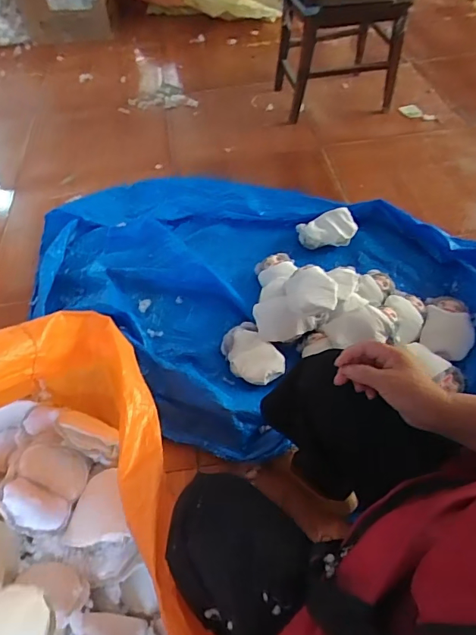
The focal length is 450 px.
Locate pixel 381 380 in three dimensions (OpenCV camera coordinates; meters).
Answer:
(0.166, 0.072, 0.522)

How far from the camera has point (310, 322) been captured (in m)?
1.133

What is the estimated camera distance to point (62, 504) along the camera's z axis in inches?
32.67

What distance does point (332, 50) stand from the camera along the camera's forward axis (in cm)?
217.1

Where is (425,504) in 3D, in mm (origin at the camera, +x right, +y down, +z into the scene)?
(185, 184, 445)

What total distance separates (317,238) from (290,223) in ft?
0.465

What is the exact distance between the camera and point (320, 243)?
136.3cm

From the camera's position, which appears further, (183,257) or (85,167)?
(85,167)

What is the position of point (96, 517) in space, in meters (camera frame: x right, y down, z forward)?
(-0.249, 0.353, 0.794)

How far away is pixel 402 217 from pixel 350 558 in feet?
3.850

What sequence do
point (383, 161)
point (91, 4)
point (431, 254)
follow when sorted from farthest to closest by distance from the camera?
point (91, 4), point (383, 161), point (431, 254)

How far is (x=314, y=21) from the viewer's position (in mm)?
1567

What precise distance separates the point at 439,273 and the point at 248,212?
61.6 centimetres

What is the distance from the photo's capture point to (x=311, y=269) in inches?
44.48

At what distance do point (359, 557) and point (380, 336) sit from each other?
68.8 centimetres

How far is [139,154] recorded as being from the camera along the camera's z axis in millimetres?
1882

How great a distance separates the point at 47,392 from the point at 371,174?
49.32 inches

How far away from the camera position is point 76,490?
87.1 centimetres

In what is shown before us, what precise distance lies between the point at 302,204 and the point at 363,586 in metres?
1.247

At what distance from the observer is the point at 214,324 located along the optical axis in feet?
4.068

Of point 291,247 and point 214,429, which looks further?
point 291,247

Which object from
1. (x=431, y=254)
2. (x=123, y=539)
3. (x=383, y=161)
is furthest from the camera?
(x=383, y=161)

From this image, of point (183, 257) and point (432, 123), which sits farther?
point (432, 123)
